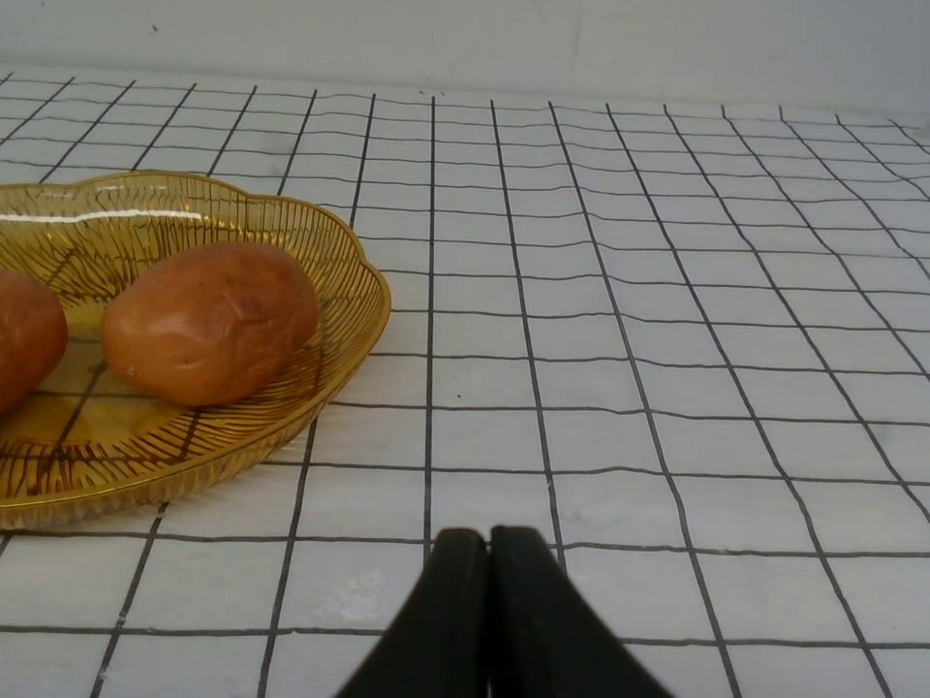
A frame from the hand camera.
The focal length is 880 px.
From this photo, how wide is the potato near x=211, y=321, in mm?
Looks like 80 mm.
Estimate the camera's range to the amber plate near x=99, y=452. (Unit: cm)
It's roughly 34.4 cm from the lens.
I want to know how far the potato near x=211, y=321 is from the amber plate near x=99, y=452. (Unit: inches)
Best guess: 2.8 in.
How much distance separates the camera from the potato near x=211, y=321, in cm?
33.2 cm from the camera.
